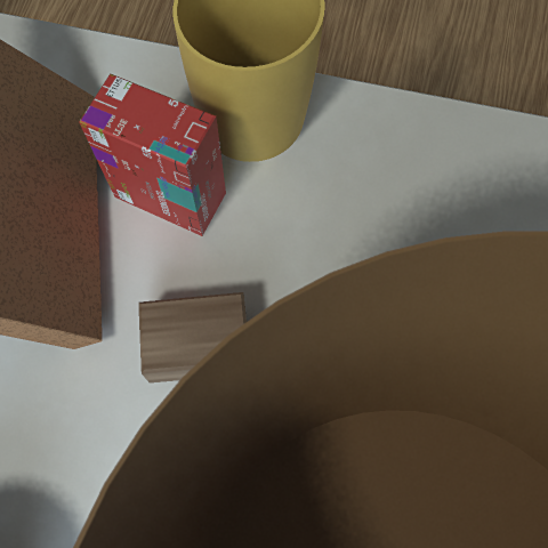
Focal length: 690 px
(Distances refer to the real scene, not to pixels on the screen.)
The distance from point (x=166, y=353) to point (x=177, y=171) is 7.9 centimeters.
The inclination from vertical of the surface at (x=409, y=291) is 1°.
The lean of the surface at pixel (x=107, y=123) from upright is 89°.
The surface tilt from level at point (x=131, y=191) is 90°.
